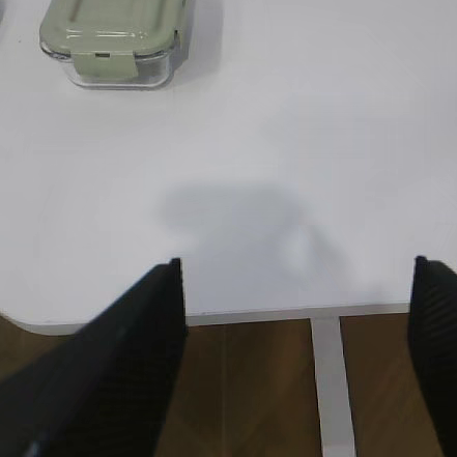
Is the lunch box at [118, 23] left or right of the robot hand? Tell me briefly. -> Easy: left.
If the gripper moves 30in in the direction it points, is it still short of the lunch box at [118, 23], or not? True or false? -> False
